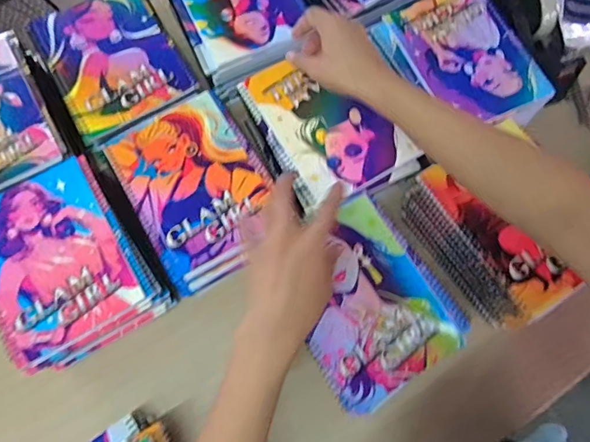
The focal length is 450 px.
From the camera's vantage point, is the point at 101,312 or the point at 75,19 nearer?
the point at 101,312

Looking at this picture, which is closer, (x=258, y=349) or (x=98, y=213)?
(x=258, y=349)

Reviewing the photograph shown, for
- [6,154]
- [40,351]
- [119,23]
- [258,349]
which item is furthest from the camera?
[119,23]

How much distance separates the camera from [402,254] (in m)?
0.505

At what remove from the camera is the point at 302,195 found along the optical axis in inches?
21.09

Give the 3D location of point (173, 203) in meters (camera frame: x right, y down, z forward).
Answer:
(-0.143, -0.021, 0.530)

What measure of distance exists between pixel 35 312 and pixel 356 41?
44.2 centimetres

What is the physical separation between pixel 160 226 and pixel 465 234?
35.6 centimetres

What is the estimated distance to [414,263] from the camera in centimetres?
50.3

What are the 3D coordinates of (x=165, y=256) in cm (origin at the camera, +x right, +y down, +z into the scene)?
(-14.7, 4.1, 51.0)

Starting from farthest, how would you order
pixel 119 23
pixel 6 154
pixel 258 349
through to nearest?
pixel 119 23 → pixel 6 154 → pixel 258 349

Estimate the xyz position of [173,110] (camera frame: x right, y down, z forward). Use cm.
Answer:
(-15.5, -14.1, 57.3)

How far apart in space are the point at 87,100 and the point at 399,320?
470mm

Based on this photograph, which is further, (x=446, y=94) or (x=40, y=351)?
(x=446, y=94)

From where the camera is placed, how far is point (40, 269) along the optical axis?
507mm

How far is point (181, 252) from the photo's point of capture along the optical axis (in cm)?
51.4

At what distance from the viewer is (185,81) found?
1.919ft

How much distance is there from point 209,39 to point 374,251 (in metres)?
0.356

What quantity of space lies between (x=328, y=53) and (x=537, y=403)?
0.479 metres

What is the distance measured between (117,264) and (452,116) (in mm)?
384

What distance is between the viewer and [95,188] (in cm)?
54.0

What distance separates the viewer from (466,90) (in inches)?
22.38

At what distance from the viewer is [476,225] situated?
0.517 meters
